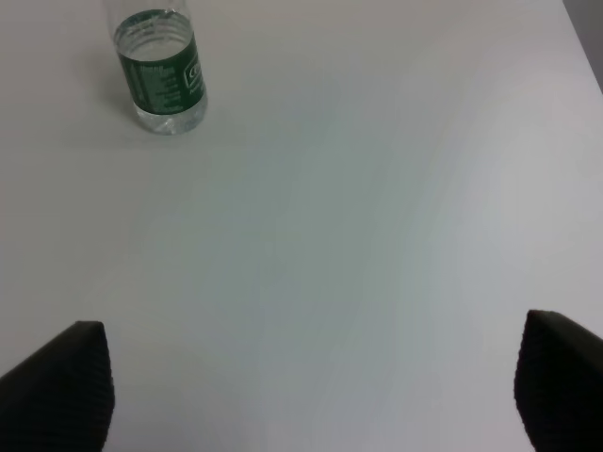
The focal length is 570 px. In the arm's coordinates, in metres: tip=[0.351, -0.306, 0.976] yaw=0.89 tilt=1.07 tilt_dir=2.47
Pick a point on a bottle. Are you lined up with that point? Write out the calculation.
Bottle: at (161, 74)
Going straight down, the gripper lands: below the picture
Offset right in the picture: about -0.106 m
Offset up in the picture: about 0.301 m
Picture right, in the arm's axes = (cos(yaw), sin(yaw)) = (cos(0.89), sin(0.89)) = (0.629, 0.777)
Picture up, in the arm's axes = (-sin(yaw), cos(yaw)) = (-0.777, 0.629)
Move = offset right * picture right + offset up * picture up = -0.106 * (0.629, 0.777) + 0.301 * (-0.777, 0.629) = (-0.301, 0.107) m
New position = tip + move = (0.351, -0.306) + (-0.301, 0.107) = (0.050, -0.199) m
Length of the move = sqrt((-0.301)^2 + 0.107^2) = 0.319 m
Lined up (within 0.02 m)? 0.319 >= 0.02, so no
